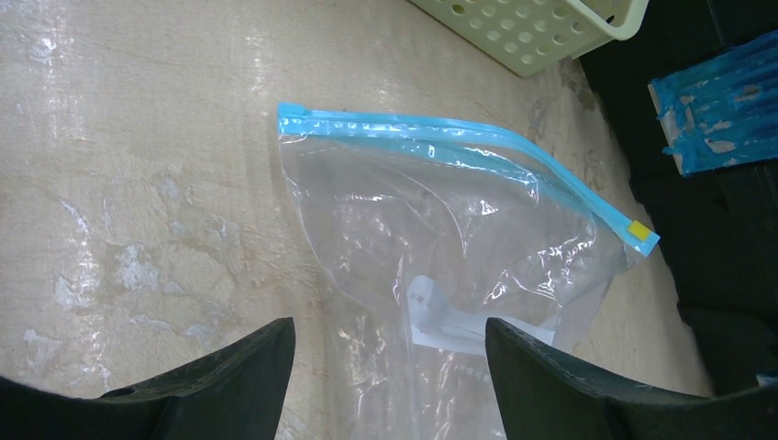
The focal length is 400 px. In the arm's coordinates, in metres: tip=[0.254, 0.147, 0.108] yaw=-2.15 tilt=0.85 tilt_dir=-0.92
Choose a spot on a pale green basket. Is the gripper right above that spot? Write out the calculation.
Pale green basket: pixel (530, 32)
Going straight down, the gripper lands at: (329, 293)
Gap right in the image ≈ 0.115 m
Gap up in the image ≈ 0.162 m
Image right, in the arm's axes = (cos(yaw), sin(yaw)) = (cos(-2.15), sin(-2.15)) = (-0.547, -0.837)
Image up, in the arm's axes = (-sin(yaw), cos(yaw)) = (0.837, -0.547)
Move = gap right * image right + gap up * image up = 0.115 * (-0.547, -0.837) + 0.162 * (0.837, -0.547) = (0.073, -0.185) m
Goal = tip + move = (0.254, 0.147) + (0.073, -0.185) = (0.327, -0.038) m
Distance to move = sqrt(0.073^2 + (-0.185)^2) = 0.199 m
Lined up (within 0.02 m)? 0.199 >= 0.02, so no
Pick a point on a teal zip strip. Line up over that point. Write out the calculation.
Teal zip strip: pixel (301, 121)
Going straight down, the gripper lands at: (329, 293)
Gap right in the image ≈ -0.024 m
Gap up in the image ≈ 0.091 m
Image right, in the arm's axes = (cos(yaw), sin(yaw)) = (cos(-2.15), sin(-2.15)) = (-0.547, -0.837)
Image up, in the arm's axes = (-sin(yaw), cos(yaw)) = (0.837, -0.547)
Move = gap right * image right + gap up * image up = -0.024 * (-0.547, -0.837) + 0.091 * (0.837, -0.547) = (0.089, -0.030) m
Goal = tip + move = (0.254, 0.147) + (0.089, -0.030) = (0.343, 0.117) m
Distance to move = sqrt(0.089^2 + (-0.030)^2) = 0.094 m
Lined up already (within 0.02 m)? 0.094 >= 0.02, so no
